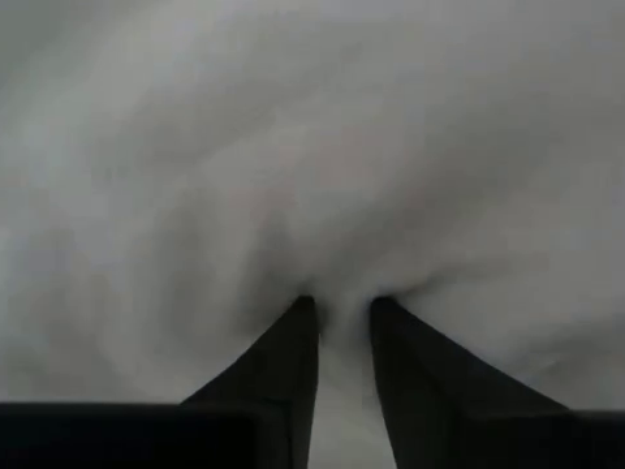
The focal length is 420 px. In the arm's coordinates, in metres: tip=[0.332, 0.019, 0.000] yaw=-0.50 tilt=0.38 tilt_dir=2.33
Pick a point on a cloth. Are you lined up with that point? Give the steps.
Cloth: at (173, 162)
Where the gripper would land: (351, 296)
Offset right in the picture ≈ -0.056 m
Offset up in the picture ≈ 0.036 m
Picture right, in the arm's axes = (cos(yaw), sin(yaw)) = (cos(-0.50), sin(-0.50)) = (0.878, -0.479)
Picture up, in the arm's axes = (-sin(yaw), cos(yaw)) = (0.479, 0.878)
Move = offset right × picture right + offset up × picture up = -0.056 × (0.878, -0.479) + 0.036 × (0.479, 0.878) = (-0.032, 0.058) m
Goal = tip + move = (0.332, 0.019) + (-0.032, 0.058) = (0.300, 0.077) m
Length of the move = √((-0.032)² + 0.058²) = 0.066 m
Lined up (within 0.02 m)? 0.066 ≥ 0.02, so no
